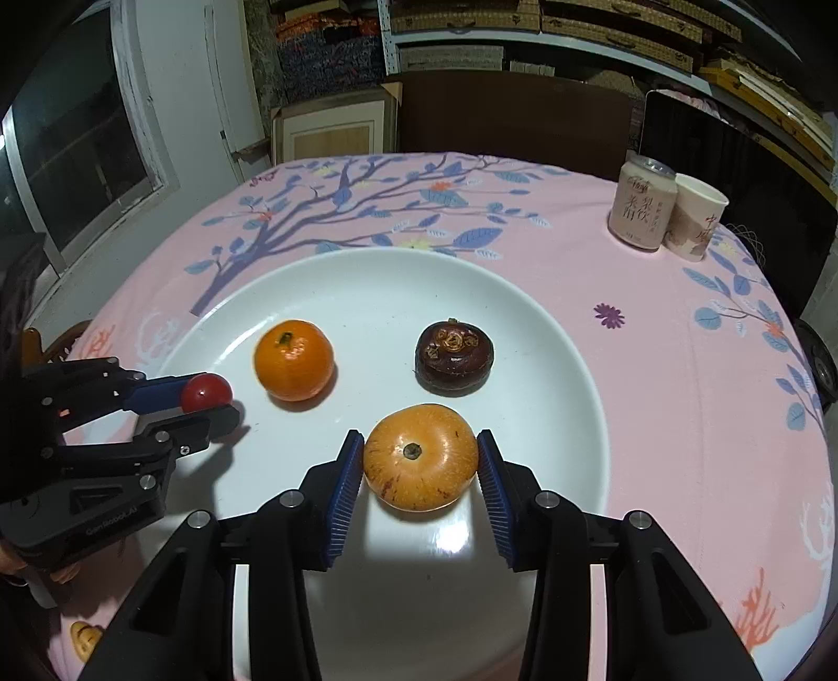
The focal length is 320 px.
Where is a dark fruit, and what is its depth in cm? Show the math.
Location: (455, 355)
Endpoints: (417, 344), (489, 369)
Apparent span = √((489 - 417)² + (369 - 344)²) = 76 px
True span ≈ 4.0 cm
Distance from the camera = focal length · true span / apparent span = 320 · 4.0 / 76 = 16.8 cm
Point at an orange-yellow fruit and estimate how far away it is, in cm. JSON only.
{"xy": [292, 358], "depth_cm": 15.3}
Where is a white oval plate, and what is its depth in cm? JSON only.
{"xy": [420, 596], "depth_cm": 11.0}
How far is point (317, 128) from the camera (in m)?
1.051
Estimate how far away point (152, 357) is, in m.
0.220
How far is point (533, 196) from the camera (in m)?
0.330
